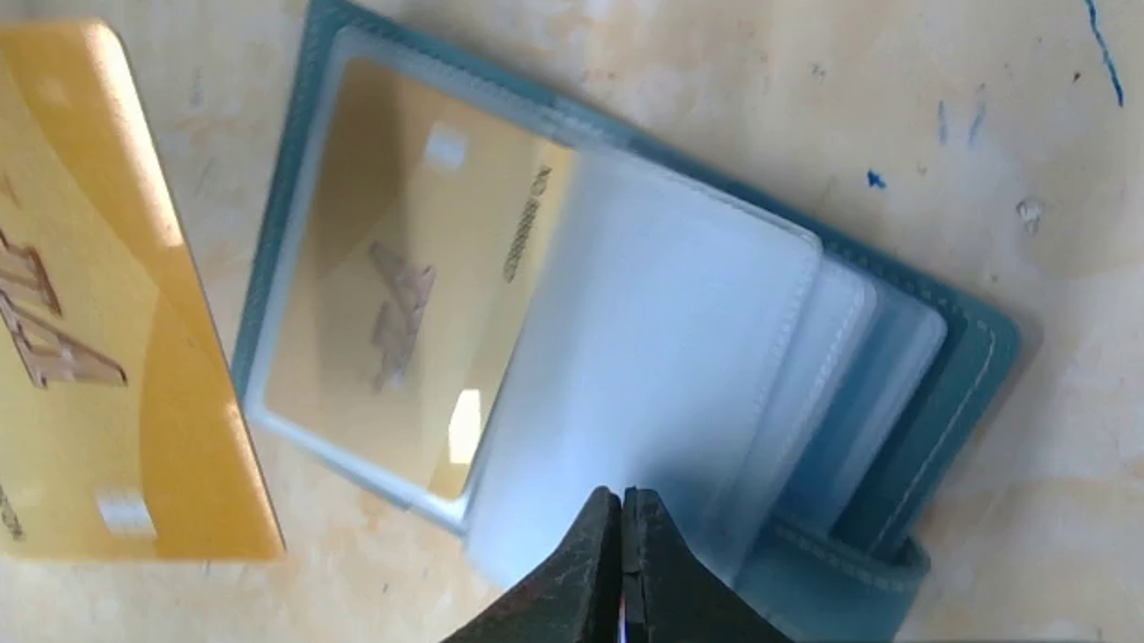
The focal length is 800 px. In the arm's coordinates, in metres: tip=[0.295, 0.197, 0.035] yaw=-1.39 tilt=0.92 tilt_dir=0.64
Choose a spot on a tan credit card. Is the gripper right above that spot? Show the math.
Tan credit card: pixel (67, 377)
Going straight down, the gripper lands at: (680, 485)
Error right in the image ≈ -0.062 m
Error up in the image ≈ 0.024 m
Image right, in the arm's axes = (cos(yaw), sin(yaw)) = (cos(-1.39), sin(-1.39)) = (0.180, -0.984)
Image up, in the arm's axes = (-sin(yaw), cos(yaw)) = (0.984, 0.180)
Move = error right × image right + error up × image up = -0.062 × (0.180, -0.984) + 0.024 × (0.984, 0.180) = (0.012, 0.065) m
Target = tip + move = (0.295, 0.197) + (0.012, 0.065) = (0.307, 0.262) m
Distance to move = √(0.012² + 0.065²) = 0.066 m
Lined up (within 0.02 m)? 0.066 ≥ 0.02, so no
